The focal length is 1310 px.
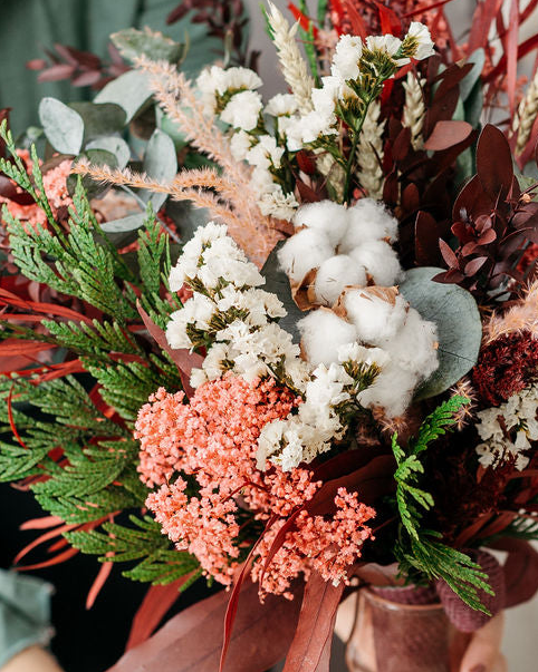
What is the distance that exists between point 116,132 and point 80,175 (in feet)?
0.12

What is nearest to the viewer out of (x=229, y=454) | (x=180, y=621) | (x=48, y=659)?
(x=229, y=454)

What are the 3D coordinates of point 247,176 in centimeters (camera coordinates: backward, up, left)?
(-47, 6, 1)

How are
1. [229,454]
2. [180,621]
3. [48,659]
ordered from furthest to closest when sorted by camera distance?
[48,659], [180,621], [229,454]

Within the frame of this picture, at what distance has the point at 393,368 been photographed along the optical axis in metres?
0.41

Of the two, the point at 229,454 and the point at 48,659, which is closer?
the point at 229,454

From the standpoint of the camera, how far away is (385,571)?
1.60ft

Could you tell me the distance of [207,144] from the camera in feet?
1.47

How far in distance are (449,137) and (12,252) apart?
150 mm

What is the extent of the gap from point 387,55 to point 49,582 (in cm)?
74

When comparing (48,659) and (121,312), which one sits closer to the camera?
(121,312)

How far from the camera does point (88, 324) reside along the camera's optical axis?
1.49ft

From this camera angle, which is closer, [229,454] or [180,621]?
[229,454]

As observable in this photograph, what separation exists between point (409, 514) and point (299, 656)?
6 cm

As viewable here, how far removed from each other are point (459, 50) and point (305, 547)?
202 millimetres

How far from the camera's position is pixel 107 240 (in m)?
0.49

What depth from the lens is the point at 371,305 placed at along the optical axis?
1.32 feet

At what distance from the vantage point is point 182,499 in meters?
0.42

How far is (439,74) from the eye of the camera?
46cm

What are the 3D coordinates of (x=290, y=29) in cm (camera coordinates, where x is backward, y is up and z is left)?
(-46, 10, -1)

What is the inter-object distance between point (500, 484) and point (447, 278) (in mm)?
76

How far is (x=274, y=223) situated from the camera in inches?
18.1

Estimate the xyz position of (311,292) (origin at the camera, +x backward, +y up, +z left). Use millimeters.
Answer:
(-428, 14, -14)
